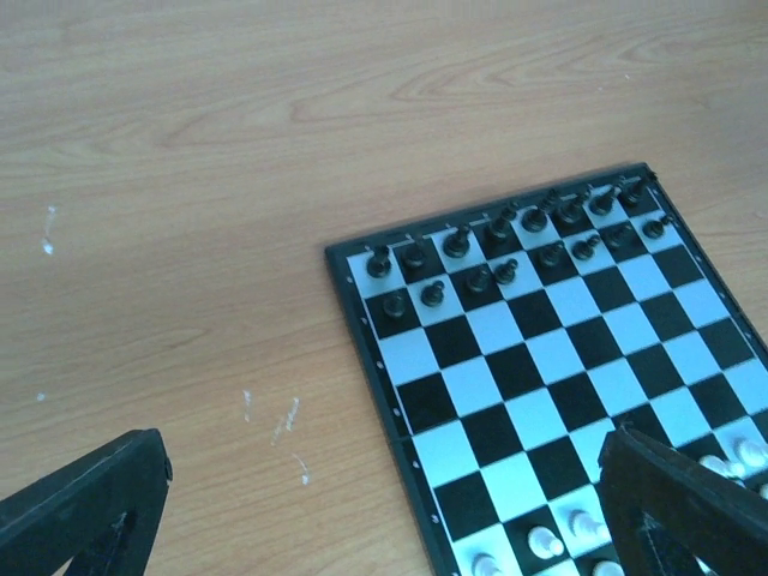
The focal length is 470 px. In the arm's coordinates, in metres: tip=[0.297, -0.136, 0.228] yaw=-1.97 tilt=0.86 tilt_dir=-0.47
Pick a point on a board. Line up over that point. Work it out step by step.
Board: at (502, 383)
Where the gripper would land: (353, 488)
Error right in the image: about 0.095 m
Error up in the image: about 0.063 m
Image right, in the arm's axes = (cos(yaw), sin(yaw)) = (cos(-1.97), sin(-1.97)) = (-0.389, -0.921)
Image up, in the arm's axes = (-sin(yaw), cos(yaw)) = (0.921, -0.389)
Move = error right * image right + error up * image up = 0.095 * (-0.389, -0.921) + 0.063 * (0.921, -0.389) = (0.021, -0.112) m
New position = tip + move = (0.297, -0.136) + (0.021, -0.112) = (0.318, -0.248) m
Distance to move = sqrt(0.021^2 + (-0.112)^2) = 0.114 m
Lined up before moving (within 0.02 m)? 0.114 >= 0.02, so no
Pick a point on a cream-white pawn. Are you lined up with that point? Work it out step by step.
Cream-white pawn: at (545, 545)
Where the gripper would land: (353, 488)
Error right in the image: about 0.107 m
Error up in the image: about -0.031 m
Image right, in the arm's axes = (cos(yaw), sin(yaw)) = (cos(-1.97), sin(-1.97)) = (-0.389, -0.921)
Image up, in the arm's axes = (-sin(yaw), cos(yaw)) = (0.921, -0.389)
Move = error right * image right + error up * image up = 0.107 * (-0.389, -0.921) + (-0.031) * (0.921, -0.389) = (-0.070, -0.086) m
New position = tip + move = (0.297, -0.136) + (-0.070, -0.086) = (0.227, -0.222) m
Distance to move = sqrt((-0.070)^2 + (-0.086)^2) = 0.111 m
Lined up (within 0.02 m)? 0.111 >= 0.02, so no
